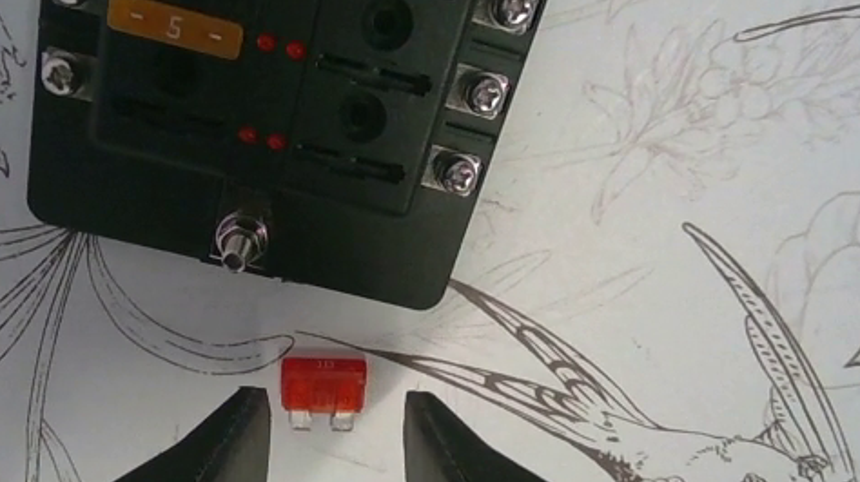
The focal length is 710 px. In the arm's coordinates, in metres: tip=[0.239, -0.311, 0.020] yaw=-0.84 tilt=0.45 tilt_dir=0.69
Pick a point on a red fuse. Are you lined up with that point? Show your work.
Red fuse: at (322, 386)
Going straight down, the gripper lands at: (311, 381)
Offset right in the image ~ 0.002 m
Offset up in the image ~ -0.001 m
Image right, in the arm's axes = (cos(yaw), sin(yaw)) = (cos(-0.84), sin(-0.84)) = (0.667, -0.745)
Image up, in the arm's axes = (-sin(yaw), cos(yaw)) = (0.745, 0.667)
Move = offset right * image right + offset up * image up = 0.002 * (0.667, -0.745) + (-0.001) * (0.745, 0.667) = (0.001, -0.002) m
New position = tip + move = (0.239, -0.311) + (0.001, -0.002) = (0.240, -0.313) m
Length of the move = sqrt(0.001**2 + (-0.002)**2) = 0.002 m
Lined up (within 0.02 m)? 0.002 < 0.02, so yes
